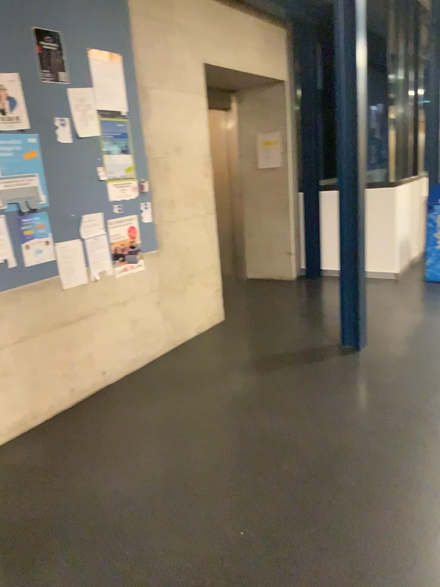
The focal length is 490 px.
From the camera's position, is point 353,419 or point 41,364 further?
point 41,364

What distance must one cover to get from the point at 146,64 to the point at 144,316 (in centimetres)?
185

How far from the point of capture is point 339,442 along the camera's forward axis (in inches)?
101

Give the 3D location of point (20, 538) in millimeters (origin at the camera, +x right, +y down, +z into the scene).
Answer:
(-827, 1049, 2035)

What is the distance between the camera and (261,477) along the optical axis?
2.33 meters

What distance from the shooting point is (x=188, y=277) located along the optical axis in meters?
4.18

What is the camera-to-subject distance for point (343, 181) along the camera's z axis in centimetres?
343

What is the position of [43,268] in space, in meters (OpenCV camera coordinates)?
(-1.05, -0.11, 2.93)

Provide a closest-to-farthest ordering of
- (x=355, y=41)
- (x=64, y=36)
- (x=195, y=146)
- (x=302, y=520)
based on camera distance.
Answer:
1. (x=302, y=520)
2. (x=64, y=36)
3. (x=355, y=41)
4. (x=195, y=146)

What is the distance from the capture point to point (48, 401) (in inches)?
119

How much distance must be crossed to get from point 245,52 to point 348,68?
1.65 meters

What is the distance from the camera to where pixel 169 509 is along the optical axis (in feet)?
7.04

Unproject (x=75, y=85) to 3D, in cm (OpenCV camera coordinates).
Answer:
(-89, -126, 304)

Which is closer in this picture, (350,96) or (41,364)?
(41,364)

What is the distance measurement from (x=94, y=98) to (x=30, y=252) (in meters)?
1.11

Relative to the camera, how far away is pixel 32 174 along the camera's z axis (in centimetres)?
281

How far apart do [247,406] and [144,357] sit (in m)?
1.06

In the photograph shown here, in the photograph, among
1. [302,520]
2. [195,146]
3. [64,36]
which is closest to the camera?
[302,520]

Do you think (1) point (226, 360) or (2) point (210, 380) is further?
(1) point (226, 360)

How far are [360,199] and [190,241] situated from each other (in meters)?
1.45

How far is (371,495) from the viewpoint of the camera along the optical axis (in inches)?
84.2

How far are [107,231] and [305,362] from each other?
5.58 feet

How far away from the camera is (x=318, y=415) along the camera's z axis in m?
2.84
